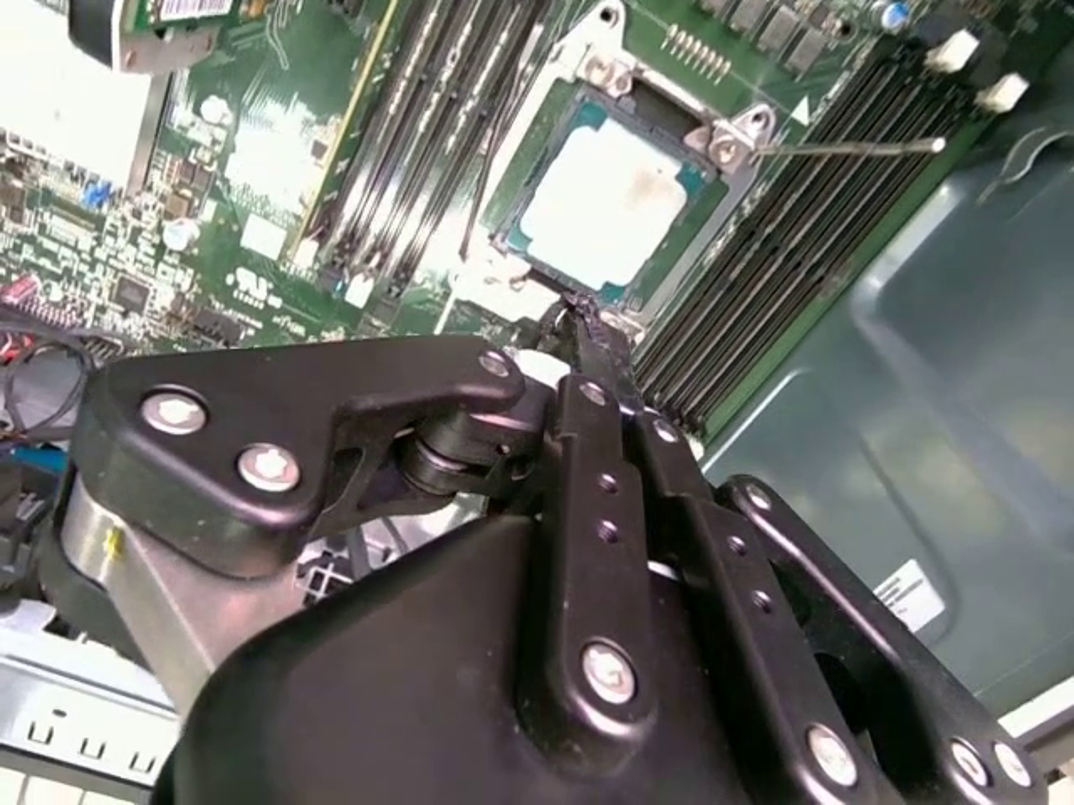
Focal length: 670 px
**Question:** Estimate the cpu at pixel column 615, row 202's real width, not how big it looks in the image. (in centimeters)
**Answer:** 4.4 cm

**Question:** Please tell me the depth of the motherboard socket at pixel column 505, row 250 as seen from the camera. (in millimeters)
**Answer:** 227 mm

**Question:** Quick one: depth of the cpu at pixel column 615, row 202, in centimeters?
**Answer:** 21.4 cm

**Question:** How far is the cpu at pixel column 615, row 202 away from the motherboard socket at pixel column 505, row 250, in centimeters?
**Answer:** 4.0 cm

